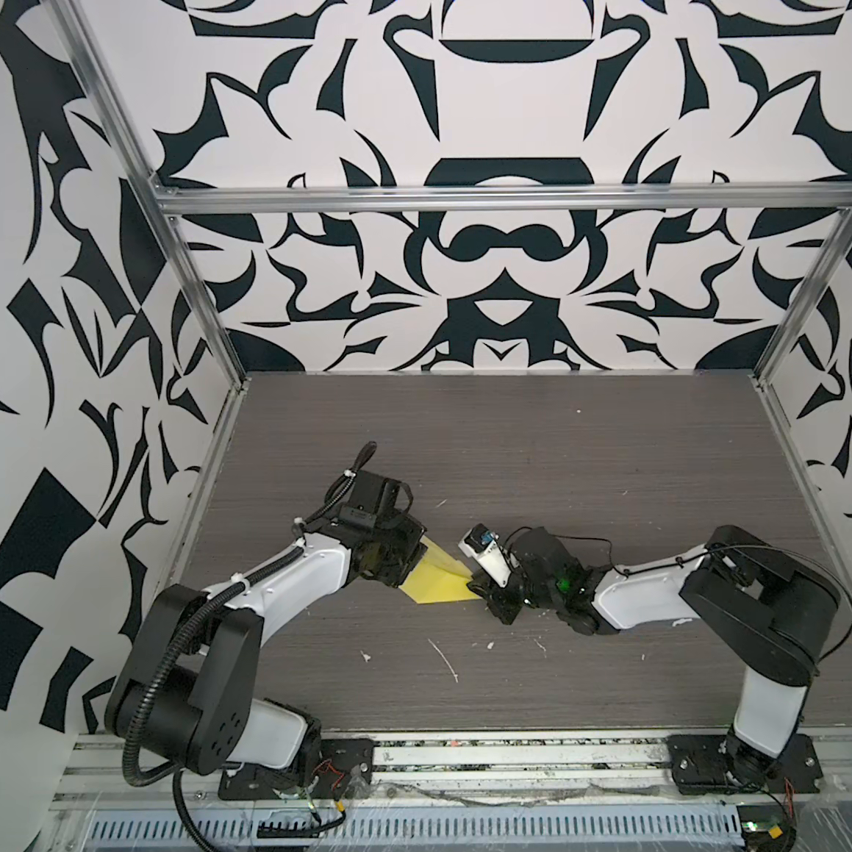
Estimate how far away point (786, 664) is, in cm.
47.8
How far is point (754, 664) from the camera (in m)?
0.512
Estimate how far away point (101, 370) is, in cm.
84.5
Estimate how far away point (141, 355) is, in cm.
95.2
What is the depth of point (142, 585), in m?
0.947
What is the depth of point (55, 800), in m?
0.734
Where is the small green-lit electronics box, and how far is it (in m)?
(763, 828), 0.722 m
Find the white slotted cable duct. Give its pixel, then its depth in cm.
(645, 825), 71.7 cm
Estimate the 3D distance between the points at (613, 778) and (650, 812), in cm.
5.8
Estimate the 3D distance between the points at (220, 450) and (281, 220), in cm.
48.6
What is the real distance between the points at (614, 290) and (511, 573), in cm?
63.1
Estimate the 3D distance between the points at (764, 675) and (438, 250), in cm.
86.1
